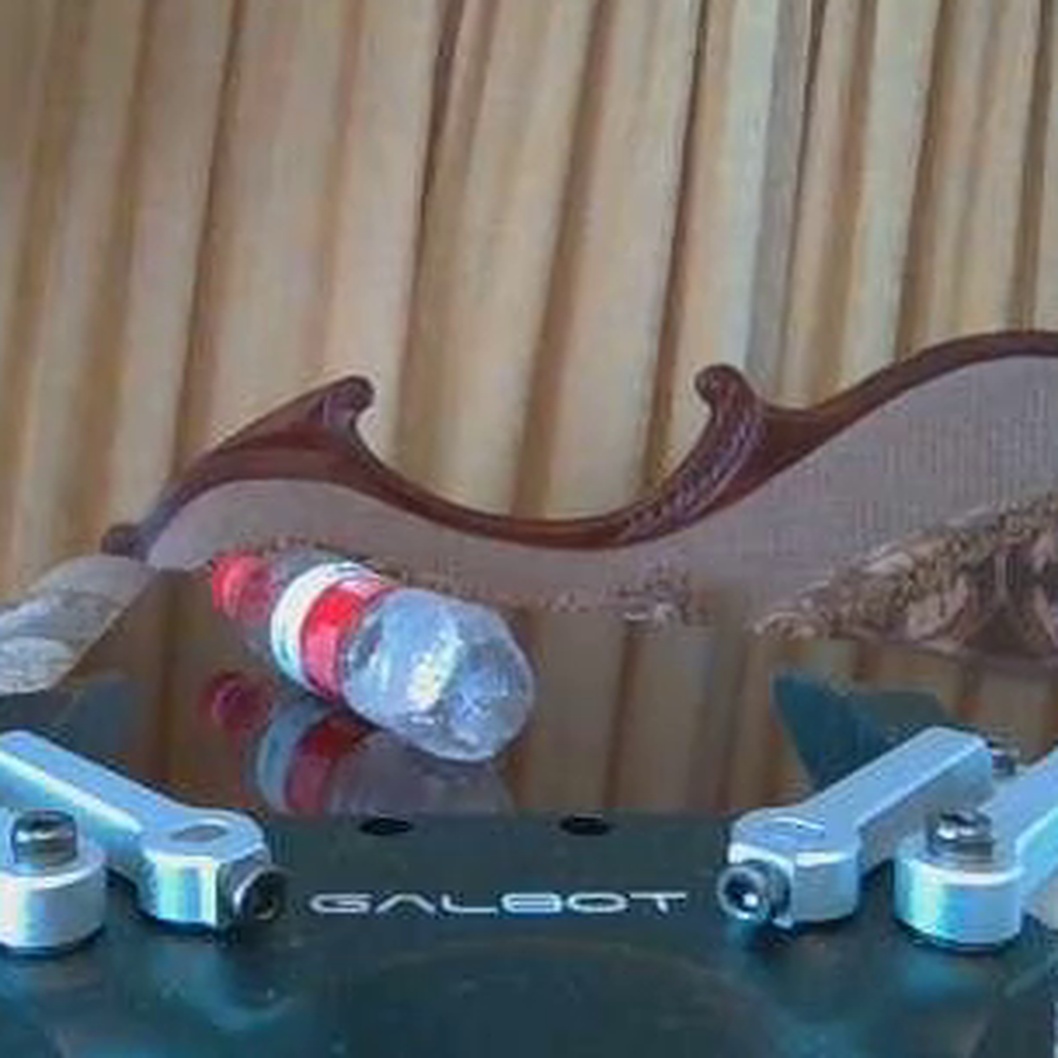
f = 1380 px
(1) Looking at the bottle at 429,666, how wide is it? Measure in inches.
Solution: About 2.2 inches.
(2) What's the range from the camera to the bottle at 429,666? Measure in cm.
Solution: Close to 56.7 centimetres.
